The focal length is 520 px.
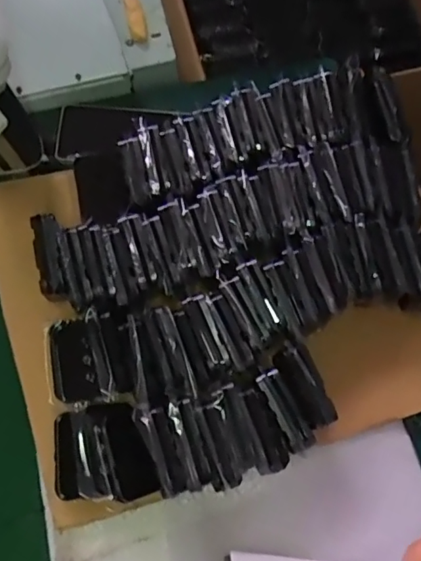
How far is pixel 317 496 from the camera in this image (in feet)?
1.748

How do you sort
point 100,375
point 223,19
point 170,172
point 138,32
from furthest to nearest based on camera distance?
point 223,19 → point 138,32 → point 170,172 → point 100,375

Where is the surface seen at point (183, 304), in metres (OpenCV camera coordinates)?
(-0.027, 0.024, 0.527)

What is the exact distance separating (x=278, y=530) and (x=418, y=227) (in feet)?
1.112

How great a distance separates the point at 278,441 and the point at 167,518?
143 millimetres

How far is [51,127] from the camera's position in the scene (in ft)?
2.133

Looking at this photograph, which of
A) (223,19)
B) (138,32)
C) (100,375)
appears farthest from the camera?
(223,19)

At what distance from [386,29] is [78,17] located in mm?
497

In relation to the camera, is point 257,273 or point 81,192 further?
point 81,192

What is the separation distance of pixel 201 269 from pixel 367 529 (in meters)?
0.311

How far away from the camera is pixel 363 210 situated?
21.36 inches

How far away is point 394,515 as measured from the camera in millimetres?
523

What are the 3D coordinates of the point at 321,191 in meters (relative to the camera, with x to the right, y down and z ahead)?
(0.115, -0.092, 0.550)

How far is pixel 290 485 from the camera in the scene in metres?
0.536

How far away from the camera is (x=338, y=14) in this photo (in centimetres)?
90.3

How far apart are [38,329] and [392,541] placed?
1.380 feet

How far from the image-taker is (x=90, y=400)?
530 millimetres

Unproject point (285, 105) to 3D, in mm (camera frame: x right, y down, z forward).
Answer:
(82, -193, 584)

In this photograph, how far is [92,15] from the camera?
68.1 cm

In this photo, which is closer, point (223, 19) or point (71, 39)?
point (71, 39)

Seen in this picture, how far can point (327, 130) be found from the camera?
1.888ft

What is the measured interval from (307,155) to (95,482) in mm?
391

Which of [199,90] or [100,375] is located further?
[199,90]
